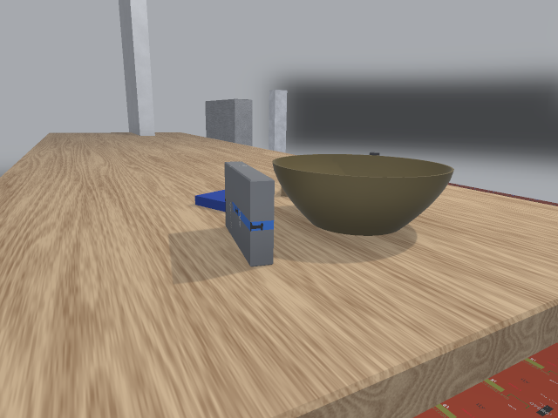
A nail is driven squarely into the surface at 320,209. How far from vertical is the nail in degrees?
~53 degrees
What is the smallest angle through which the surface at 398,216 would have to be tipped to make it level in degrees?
~52 degrees
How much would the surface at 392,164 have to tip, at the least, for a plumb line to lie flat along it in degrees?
~17 degrees
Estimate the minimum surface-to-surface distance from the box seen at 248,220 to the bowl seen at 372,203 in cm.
~2.5 cm
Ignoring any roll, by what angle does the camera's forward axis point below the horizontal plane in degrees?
~14 degrees
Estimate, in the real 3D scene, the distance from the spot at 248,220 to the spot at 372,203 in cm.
~9.3 cm
